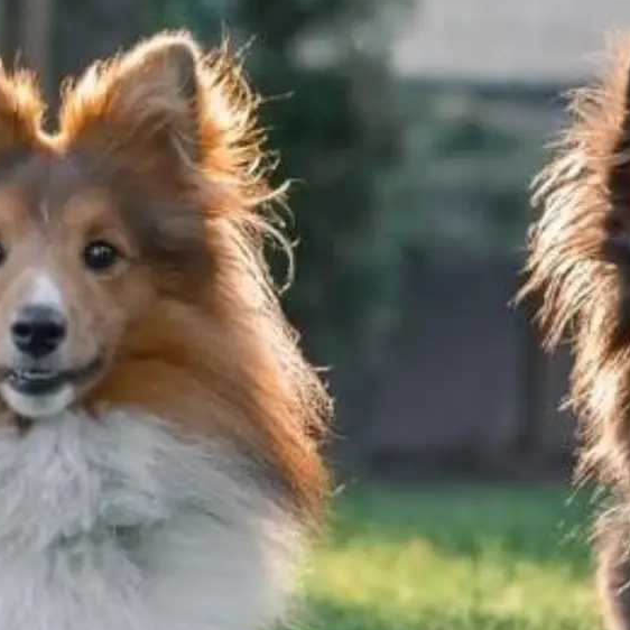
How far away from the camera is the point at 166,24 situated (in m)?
14.1

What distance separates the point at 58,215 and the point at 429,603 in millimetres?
3866

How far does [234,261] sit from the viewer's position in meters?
5.27

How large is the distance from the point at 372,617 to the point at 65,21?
7.37 meters

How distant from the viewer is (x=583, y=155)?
5737mm

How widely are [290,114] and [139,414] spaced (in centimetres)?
910

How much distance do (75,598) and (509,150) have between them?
1142cm

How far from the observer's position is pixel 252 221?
5.40m

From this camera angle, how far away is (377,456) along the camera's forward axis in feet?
52.9

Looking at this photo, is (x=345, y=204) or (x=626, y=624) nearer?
(x=626, y=624)

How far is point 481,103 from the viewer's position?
16578mm

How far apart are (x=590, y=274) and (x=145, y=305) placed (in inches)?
46.6

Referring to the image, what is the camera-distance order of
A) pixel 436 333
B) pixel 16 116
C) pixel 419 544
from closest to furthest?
pixel 16 116, pixel 419 544, pixel 436 333

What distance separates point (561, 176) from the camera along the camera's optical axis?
5.74m

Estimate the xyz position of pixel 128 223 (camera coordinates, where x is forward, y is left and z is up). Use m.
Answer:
(5.03, 0.36, 0.18)

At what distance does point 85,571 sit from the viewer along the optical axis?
193 inches

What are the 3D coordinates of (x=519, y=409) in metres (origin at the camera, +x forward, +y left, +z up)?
(16.25, -1.29, -0.60)

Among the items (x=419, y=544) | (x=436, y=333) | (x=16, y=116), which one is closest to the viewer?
(x=16, y=116)

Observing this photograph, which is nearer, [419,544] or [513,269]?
[419,544]

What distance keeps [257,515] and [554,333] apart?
1021 mm

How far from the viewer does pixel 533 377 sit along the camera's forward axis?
16.1 metres

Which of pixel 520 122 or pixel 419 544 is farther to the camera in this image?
pixel 520 122

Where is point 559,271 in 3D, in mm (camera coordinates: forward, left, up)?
(5844, -557, 98)
